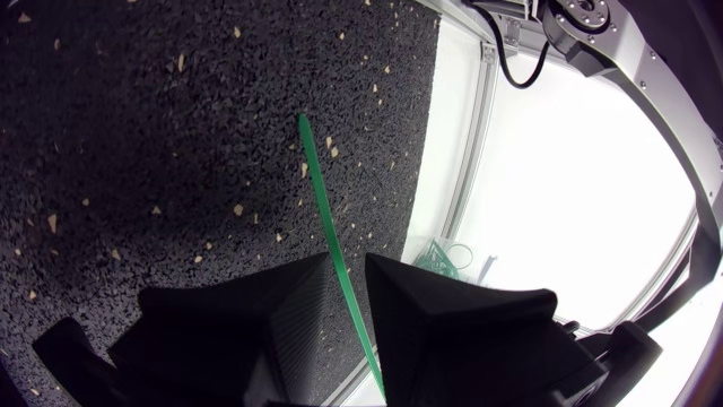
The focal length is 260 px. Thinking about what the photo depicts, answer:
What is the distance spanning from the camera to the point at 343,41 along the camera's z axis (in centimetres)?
11.1

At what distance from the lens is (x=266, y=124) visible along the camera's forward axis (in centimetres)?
9.6

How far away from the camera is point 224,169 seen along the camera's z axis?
88 mm

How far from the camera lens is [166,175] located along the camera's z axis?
68 mm

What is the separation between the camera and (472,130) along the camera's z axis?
54.0 centimetres

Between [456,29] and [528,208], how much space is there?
0.502 m

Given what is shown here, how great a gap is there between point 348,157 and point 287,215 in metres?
0.051

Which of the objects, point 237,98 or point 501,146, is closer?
point 237,98

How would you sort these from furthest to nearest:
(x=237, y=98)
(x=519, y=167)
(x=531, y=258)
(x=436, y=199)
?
(x=531, y=258) > (x=519, y=167) > (x=436, y=199) > (x=237, y=98)

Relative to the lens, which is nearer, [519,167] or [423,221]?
[423,221]

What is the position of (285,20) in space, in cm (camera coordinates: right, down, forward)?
(-2.5, -6.6, 8.1)

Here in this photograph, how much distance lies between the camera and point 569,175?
0.453 meters

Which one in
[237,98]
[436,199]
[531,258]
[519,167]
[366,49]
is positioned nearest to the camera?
[237,98]

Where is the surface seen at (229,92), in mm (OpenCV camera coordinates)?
(-42, -34, 77)

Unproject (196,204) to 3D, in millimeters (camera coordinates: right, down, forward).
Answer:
(-57, 5, 82)

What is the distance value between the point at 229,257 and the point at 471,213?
0.690 metres

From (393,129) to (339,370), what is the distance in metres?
0.382

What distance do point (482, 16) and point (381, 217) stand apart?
19.9 cm

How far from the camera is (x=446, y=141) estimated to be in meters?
0.391

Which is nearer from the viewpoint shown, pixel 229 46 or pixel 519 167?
pixel 229 46

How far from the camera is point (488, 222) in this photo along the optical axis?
2.115 ft

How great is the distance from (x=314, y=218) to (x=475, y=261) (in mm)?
474

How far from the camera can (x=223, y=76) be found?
2.85 inches
